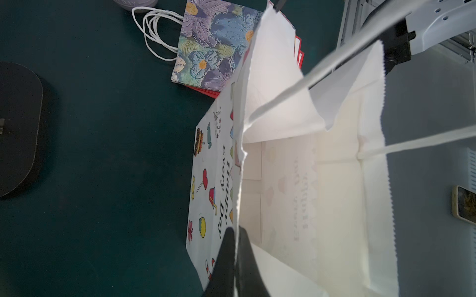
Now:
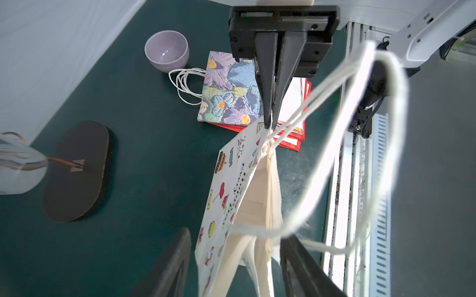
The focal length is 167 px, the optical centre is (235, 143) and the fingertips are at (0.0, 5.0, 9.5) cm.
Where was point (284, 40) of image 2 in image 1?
out of view
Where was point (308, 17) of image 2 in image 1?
out of view
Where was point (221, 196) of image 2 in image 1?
[206, 187]
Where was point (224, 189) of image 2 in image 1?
[208, 179]
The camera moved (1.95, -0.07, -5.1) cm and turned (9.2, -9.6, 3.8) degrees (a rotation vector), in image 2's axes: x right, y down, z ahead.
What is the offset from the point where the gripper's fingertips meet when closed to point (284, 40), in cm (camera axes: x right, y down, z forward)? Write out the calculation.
Match in image 1: out of view, so can't triangulate
Depth ≈ 15.2 cm
Right of the camera ≈ 4.5 cm
Down from the camera ≈ -8.7 cm
Offset = (right, down, depth) - fingertips = (4.5, -8.7, 15.2) - (0.0, 5.0, 9.5) = (4.5, -13.7, 5.7) cm
Is that point where the fingertips would close? no
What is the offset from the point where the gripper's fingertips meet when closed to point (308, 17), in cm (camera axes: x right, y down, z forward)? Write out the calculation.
Match in image 1: out of view, so can't triangulate
Depth ≈ 15.4 cm
Right of the camera ≈ 6.7 cm
Down from the camera ≈ -10.9 cm
Offset = (right, down, depth) - fingertips = (6.7, -10.9, 15.4) - (0.0, 5.0, 9.5) = (6.7, -15.9, 5.9) cm
Is that point where the fingertips would close? no
